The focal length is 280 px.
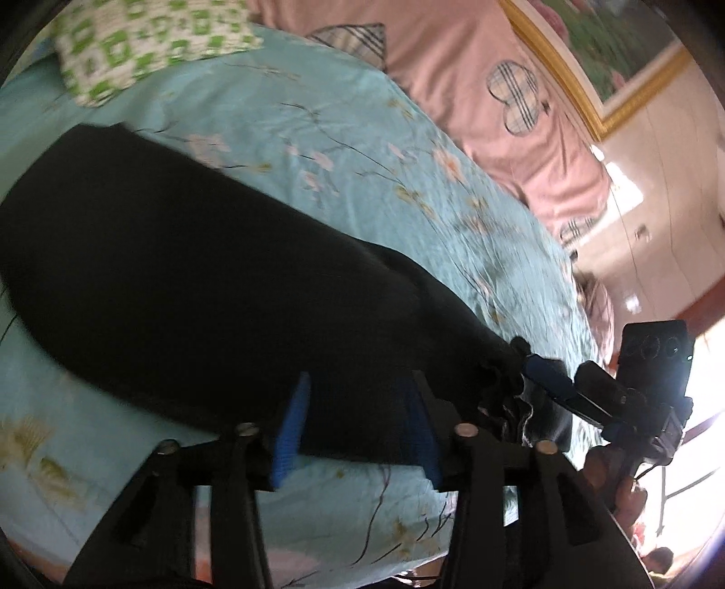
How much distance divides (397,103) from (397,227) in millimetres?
352

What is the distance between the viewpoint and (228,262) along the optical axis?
0.131m

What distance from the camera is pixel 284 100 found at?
0.924 feet

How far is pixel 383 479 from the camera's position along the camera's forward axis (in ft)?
0.495

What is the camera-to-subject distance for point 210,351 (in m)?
0.113

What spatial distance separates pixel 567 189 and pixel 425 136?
55.4cm

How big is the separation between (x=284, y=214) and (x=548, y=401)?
0.910 ft

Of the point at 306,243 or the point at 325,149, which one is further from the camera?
the point at 325,149

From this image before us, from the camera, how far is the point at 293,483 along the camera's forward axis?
4.73 inches

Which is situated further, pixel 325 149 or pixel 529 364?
pixel 325 149

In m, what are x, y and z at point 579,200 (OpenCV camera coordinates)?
(0.748, -0.348, 0.669)

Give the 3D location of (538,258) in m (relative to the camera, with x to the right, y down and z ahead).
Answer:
(0.428, -0.108, 0.551)

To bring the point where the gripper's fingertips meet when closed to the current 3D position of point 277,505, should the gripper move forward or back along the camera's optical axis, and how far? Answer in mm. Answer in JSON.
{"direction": "back", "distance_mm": 22}

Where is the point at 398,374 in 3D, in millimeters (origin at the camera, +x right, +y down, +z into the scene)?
(27, 46, 176)

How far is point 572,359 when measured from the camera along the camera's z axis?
41.7 cm

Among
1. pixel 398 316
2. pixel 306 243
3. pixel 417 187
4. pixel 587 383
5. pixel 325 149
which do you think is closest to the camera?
pixel 587 383

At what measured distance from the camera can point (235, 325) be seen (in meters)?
0.125

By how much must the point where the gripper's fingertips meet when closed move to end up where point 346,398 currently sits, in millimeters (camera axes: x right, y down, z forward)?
(-5, 18, 19)

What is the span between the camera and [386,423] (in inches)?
6.18

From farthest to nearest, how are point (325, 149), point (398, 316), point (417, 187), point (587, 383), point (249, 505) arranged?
point (417, 187) → point (325, 149) → point (398, 316) → point (587, 383) → point (249, 505)

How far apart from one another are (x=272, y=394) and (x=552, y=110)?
88.2 cm

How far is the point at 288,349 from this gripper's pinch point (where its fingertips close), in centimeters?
3.8

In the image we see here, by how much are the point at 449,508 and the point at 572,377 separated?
0.375m

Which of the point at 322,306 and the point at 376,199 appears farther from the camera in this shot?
the point at 376,199

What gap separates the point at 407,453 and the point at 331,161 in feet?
0.924

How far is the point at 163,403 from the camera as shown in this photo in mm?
97

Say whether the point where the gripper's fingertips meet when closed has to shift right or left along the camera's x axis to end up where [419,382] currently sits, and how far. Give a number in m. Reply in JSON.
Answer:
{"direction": "right", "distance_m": 0.026}
